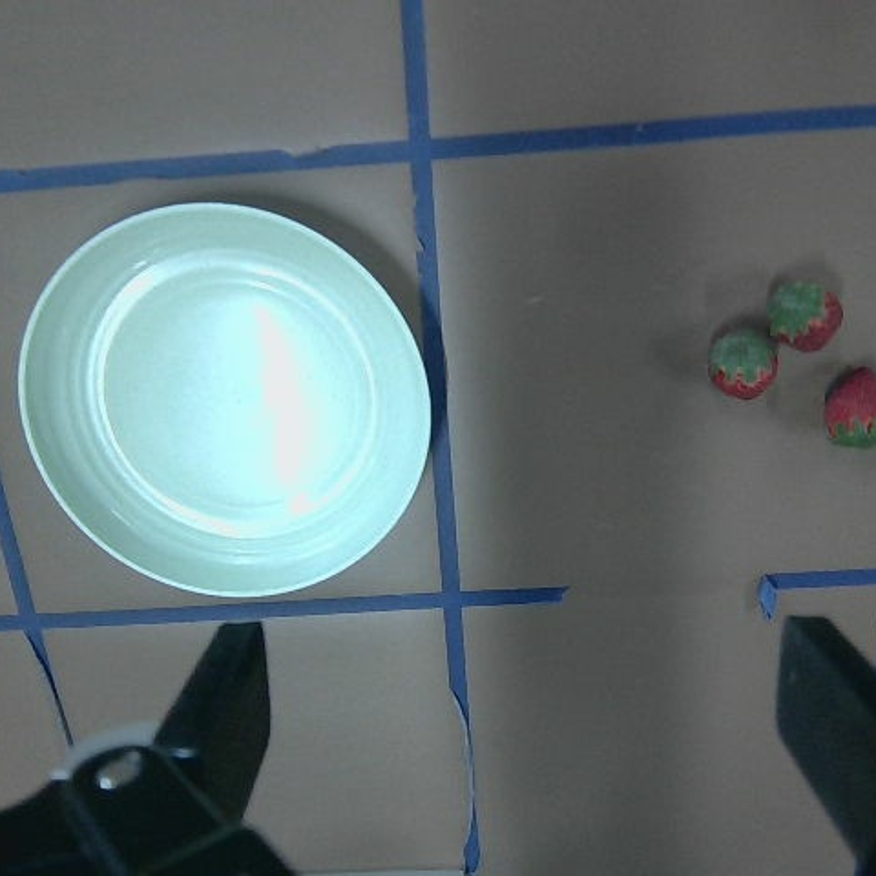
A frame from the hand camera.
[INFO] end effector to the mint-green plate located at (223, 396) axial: 27.2 cm
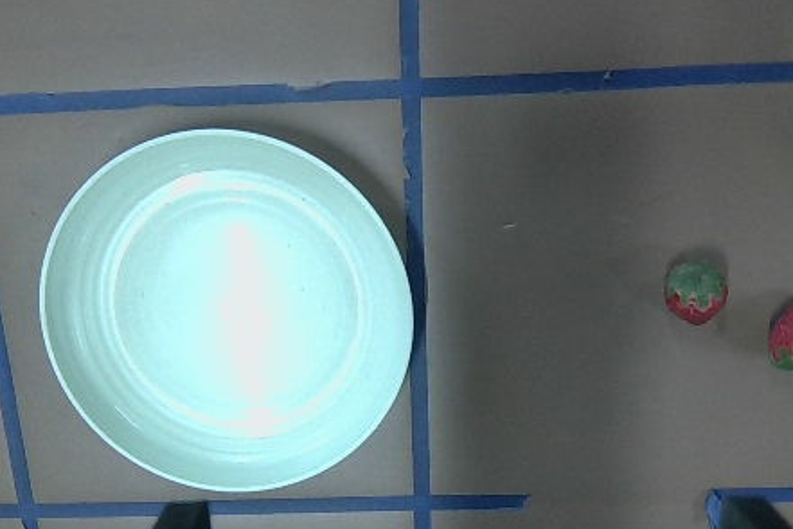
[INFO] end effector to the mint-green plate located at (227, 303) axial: 30.4 cm
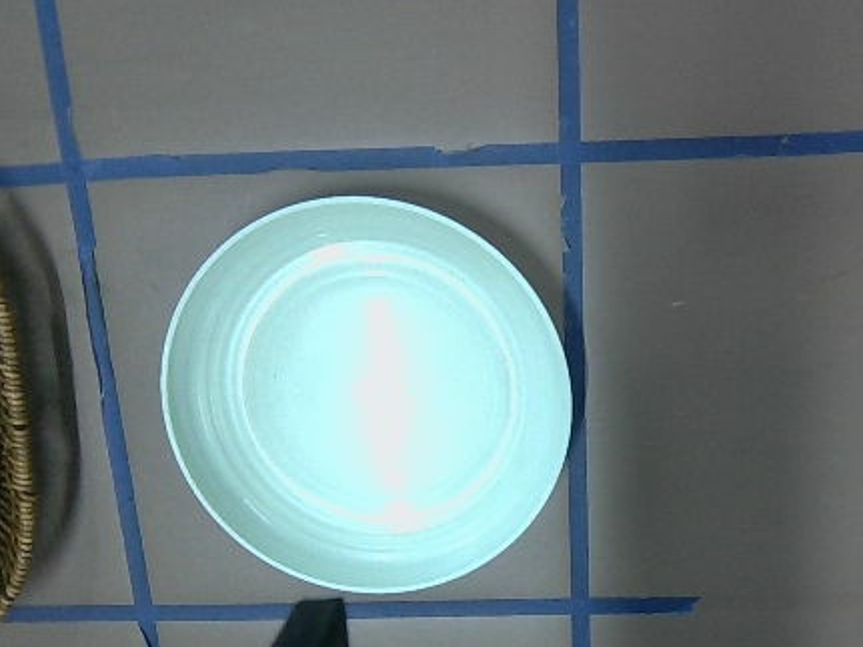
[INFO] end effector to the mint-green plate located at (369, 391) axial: 31.0 cm
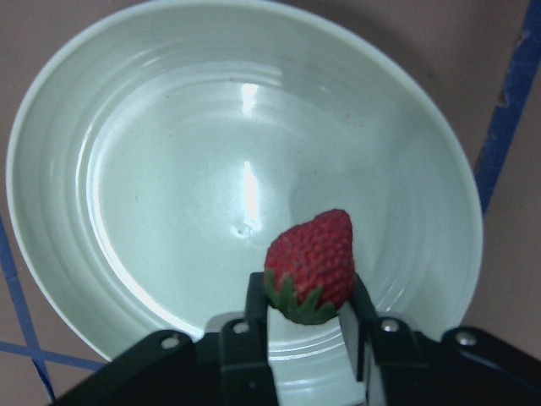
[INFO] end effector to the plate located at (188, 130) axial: 2.2 cm
